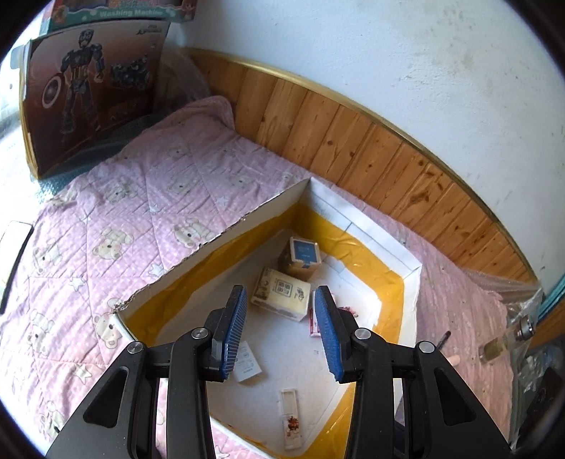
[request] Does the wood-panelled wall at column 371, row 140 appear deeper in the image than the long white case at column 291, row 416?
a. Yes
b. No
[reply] a. Yes
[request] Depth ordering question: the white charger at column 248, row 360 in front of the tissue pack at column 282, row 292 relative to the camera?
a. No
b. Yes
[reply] b. Yes
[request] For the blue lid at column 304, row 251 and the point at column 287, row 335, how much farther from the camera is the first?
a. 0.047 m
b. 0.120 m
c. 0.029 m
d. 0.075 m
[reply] a. 0.047 m
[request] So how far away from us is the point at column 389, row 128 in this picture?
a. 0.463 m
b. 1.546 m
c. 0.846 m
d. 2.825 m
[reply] a. 0.463 m
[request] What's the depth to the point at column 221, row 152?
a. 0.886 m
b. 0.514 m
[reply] b. 0.514 m
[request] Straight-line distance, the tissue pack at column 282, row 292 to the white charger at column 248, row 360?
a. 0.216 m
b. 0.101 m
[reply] b. 0.101 m
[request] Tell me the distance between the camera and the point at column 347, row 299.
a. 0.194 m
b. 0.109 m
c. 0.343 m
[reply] c. 0.343 m
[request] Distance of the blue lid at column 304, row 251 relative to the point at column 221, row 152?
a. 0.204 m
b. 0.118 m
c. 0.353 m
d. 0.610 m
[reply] c. 0.353 m
